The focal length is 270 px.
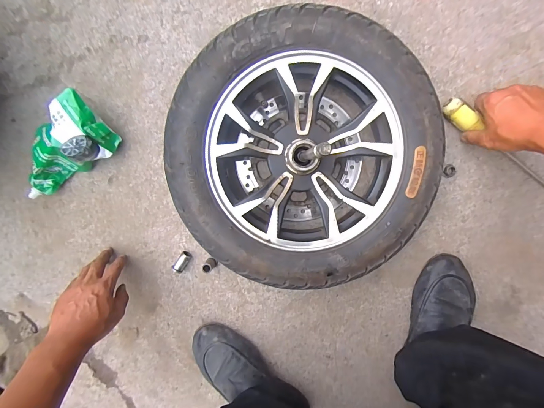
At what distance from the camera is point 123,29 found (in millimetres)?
452

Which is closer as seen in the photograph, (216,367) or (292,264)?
(292,264)

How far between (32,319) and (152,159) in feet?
1.314

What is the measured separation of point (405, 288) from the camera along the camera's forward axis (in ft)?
1.613

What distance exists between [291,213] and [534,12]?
500mm

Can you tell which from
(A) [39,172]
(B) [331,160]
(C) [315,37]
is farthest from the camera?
(A) [39,172]

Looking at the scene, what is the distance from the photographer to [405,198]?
0.377 m

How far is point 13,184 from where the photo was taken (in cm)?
51.1

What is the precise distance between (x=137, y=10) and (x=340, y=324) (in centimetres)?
65.2

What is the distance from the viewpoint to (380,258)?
0.390 m

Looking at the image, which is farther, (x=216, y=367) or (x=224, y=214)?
(x=216, y=367)

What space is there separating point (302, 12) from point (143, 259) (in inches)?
18.85

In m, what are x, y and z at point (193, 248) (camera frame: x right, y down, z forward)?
(-0.145, 0.083, 0.502)

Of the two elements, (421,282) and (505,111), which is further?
(421,282)

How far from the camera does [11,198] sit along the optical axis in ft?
1.657

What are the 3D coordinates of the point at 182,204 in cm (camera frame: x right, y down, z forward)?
(-12.7, 0.1, 38.7)

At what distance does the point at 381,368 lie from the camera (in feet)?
1.684

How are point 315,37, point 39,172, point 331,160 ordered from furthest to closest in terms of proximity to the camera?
point 39,172, point 331,160, point 315,37

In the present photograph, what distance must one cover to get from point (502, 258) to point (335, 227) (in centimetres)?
34.0

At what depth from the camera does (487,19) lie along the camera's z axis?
43.2 centimetres

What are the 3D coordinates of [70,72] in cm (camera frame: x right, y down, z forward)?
(-34.7, -22.6, 46.7)

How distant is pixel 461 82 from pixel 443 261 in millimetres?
300

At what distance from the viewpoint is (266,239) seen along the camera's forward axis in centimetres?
39.2
